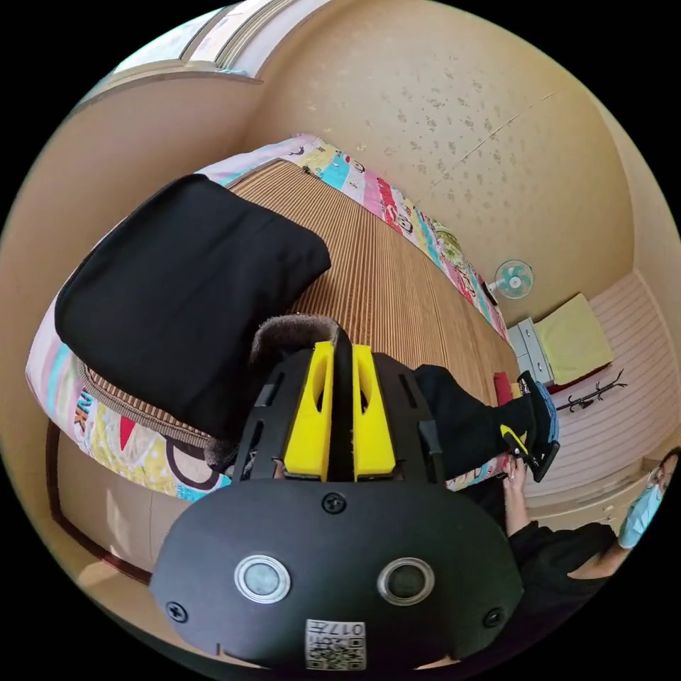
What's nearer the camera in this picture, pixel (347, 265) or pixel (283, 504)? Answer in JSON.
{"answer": "pixel (283, 504)"}
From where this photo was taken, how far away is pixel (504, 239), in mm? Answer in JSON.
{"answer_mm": 1282}
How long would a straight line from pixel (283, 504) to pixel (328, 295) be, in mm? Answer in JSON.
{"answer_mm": 407}
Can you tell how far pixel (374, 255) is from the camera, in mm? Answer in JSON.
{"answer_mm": 600}
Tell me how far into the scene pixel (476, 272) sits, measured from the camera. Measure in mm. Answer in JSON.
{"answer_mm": 1641}
